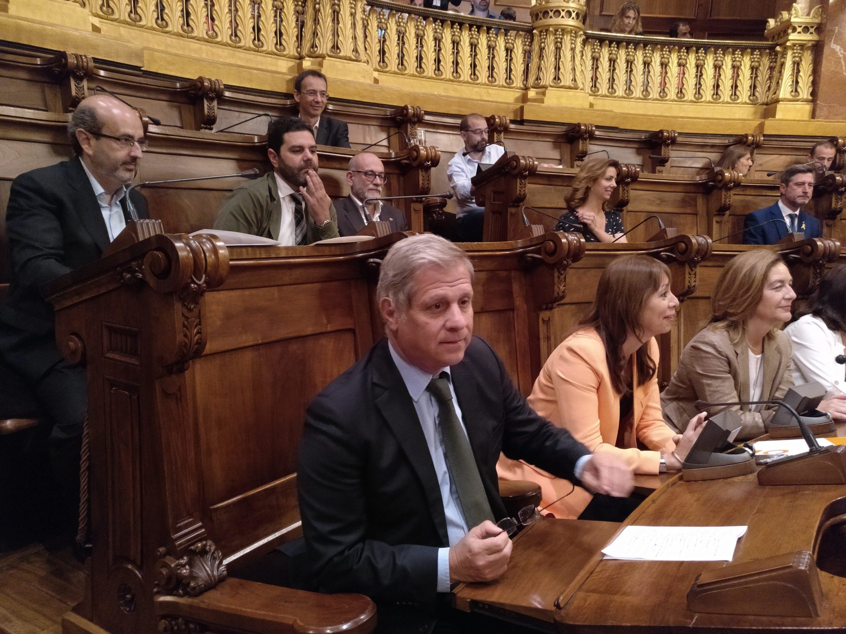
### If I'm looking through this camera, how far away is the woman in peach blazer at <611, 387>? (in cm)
260.9 cm

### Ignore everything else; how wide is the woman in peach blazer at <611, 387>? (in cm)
41.0 cm

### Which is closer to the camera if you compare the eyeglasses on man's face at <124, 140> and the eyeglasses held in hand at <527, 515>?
the eyeglasses held in hand

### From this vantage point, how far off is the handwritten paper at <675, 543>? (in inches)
76.1 in

